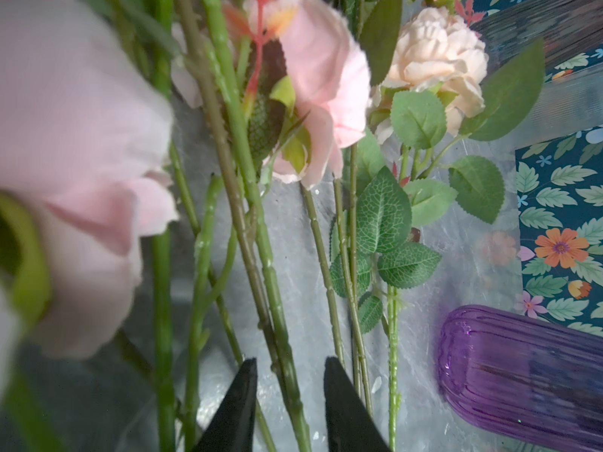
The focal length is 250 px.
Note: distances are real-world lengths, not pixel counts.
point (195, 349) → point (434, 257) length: 15.3 centimetres
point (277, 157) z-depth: 10.1 centimetres
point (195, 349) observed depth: 9.3 centimetres
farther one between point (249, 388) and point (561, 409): Point (561, 409)
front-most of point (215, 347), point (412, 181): Point (215, 347)
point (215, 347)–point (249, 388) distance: 3.6 centimetres
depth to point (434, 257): 17.2 centimetres
